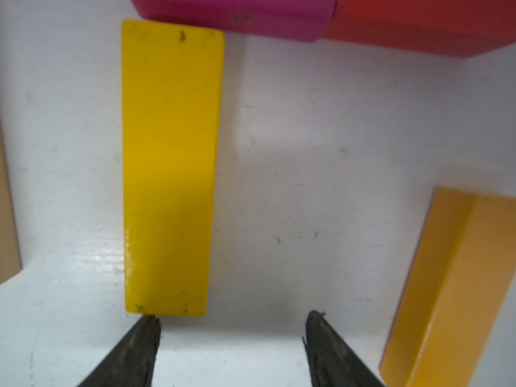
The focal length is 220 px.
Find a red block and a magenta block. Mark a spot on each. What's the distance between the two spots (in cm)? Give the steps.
Red block: pixel (460, 28), depth ≈ 6.7 cm
Magenta block: pixel (297, 19), depth ≈ 6.7 cm
Difference across the image ≈ 5.0 cm
Depth difference = 6.7 - 6.7 = 0.0 cm
Total distance = √(difference across the image² + depth difference²) = √(5.0² + 0.0²) = 5.0 cm
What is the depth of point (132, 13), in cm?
7.6
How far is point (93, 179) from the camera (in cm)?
8.5
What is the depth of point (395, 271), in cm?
10.2
